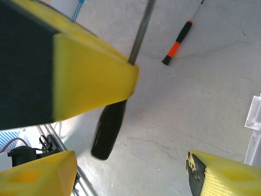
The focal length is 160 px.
Question: How much reach is still needed along the approach axis to get level with the small orange-and-black screwdriver at (x=177, y=43)? Reply in plain English.
Answer: The fingertips would come level with the small orange-and-black screwdriver at (x=177, y=43) after a forward move of 26.8 cm.

Question: Lateral shift needed to align the end effector with the small orange-and-black screwdriver at (x=177, y=43)? Reply in plain English.
Answer: The lateral shift required before the jaws line up with the small orange-and-black screwdriver at (x=177, y=43) is 9.5 cm right.

